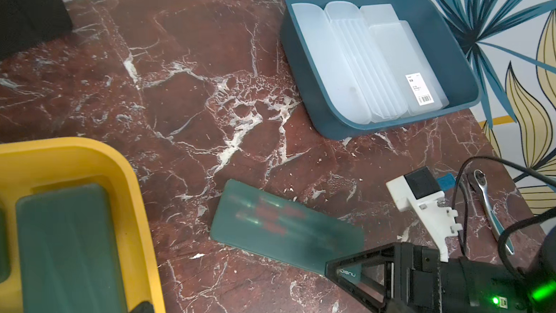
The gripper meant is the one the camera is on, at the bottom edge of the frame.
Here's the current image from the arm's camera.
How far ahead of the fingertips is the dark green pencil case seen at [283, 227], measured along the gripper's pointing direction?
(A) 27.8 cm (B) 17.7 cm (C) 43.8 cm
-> (B) 17.7 cm
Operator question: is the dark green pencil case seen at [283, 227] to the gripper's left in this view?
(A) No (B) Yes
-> (A) No
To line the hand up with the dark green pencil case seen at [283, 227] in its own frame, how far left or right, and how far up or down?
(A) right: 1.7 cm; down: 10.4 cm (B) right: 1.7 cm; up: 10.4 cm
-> (A) right: 1.7 cm; down: 10.4 cm
